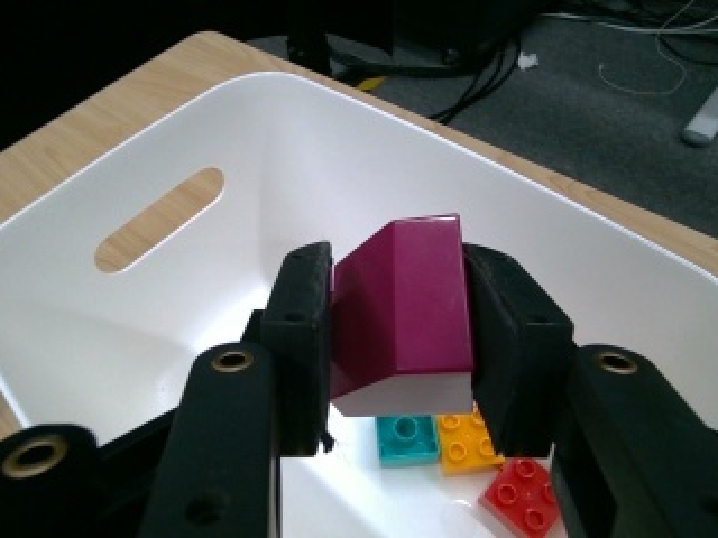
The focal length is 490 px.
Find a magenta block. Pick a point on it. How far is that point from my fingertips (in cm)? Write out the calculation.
Where the fingertips would meet: pixel (394, 297), depth ≈ 11.2 cm
Magenta block: pixel (404, 303), depth ≈ 9.0 cm
Forward = object depth - fingertip depth = 9.0 - 11.2 = -2.2 cm
Right of the fingertips ≈ 0.0 cm
Down from the fingertips ≈ 0.0 cm
Straight-line distance = sqrt(forward^2 + right^2 + down^2) = sqrt((-2.2)^2 + 0.0^2 + 0.0^2) = 2.2 cm
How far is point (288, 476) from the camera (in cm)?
27.3
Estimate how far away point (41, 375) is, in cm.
19.1
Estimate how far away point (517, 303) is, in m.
0.079
